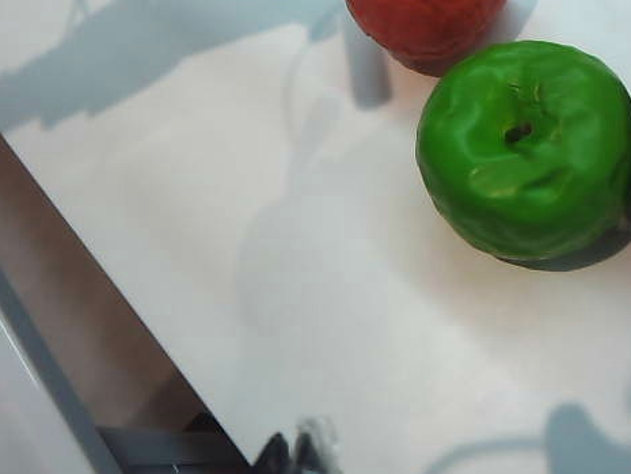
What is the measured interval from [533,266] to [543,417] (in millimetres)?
60

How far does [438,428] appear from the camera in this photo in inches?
10.18

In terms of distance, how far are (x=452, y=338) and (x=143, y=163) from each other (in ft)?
0.658

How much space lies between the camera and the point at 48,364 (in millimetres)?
383

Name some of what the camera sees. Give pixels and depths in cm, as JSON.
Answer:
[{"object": "apple", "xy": [529, 146], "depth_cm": 19.7}]

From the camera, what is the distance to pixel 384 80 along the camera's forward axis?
0.994 ft

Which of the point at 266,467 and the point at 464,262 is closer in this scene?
the point at 266,467

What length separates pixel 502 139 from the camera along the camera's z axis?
0.684ft

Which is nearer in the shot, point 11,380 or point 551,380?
point 551,380

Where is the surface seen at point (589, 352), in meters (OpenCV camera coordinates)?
(0.108, 0.045, 0.240)

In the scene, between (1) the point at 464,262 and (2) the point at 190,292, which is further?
(2) the point at 190,292

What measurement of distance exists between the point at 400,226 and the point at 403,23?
0.090m

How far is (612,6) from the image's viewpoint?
0.263 meters

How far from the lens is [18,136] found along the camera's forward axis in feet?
1.323

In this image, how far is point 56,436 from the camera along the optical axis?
35.0 centimetres

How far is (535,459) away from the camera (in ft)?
0.791

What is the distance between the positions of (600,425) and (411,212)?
115 millimetres

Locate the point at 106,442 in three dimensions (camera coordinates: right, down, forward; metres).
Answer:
(-0.119, 0.117, 0.369)
